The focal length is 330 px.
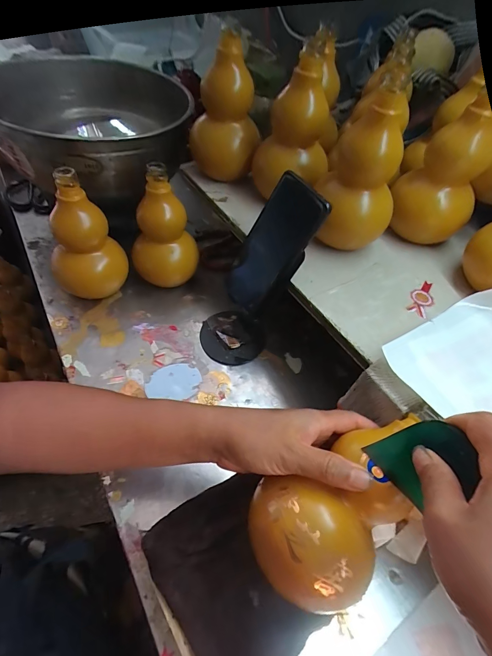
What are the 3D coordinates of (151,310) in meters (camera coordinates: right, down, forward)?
(-0.142, -0.027, 0.496)

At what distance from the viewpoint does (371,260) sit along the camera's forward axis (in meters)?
0.416

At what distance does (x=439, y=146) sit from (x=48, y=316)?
1.750ft

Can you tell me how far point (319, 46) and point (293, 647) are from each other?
1.864ft

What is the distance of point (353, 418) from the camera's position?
28.3cm

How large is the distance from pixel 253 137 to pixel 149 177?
0.162m

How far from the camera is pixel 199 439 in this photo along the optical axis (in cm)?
25.8

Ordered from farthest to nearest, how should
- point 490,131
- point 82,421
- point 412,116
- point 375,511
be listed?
point 412,116 > point 490,131 > point 82,421 > point 375,511

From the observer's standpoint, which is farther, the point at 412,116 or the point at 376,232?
the point at 412,116

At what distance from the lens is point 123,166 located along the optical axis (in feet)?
1.452

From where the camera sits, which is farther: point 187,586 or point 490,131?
point 490,131

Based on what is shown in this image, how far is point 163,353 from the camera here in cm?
44.5

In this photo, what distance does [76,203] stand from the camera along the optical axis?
0.395 meters

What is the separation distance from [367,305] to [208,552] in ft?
0.953

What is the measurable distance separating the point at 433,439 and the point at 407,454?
0.80 inches

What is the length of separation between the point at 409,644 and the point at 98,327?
0.485 meters

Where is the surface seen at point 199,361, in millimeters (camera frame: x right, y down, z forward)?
(-64, 46, 449)

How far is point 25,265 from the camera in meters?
0.990

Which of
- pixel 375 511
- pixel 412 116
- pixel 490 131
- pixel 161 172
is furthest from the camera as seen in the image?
pixel 412 116

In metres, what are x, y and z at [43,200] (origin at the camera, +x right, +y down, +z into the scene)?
(-0.361, -0.226, 0.583)

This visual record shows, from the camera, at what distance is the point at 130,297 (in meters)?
0.502

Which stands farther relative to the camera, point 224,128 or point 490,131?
point 224,128

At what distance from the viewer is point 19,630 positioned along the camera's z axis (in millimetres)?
233
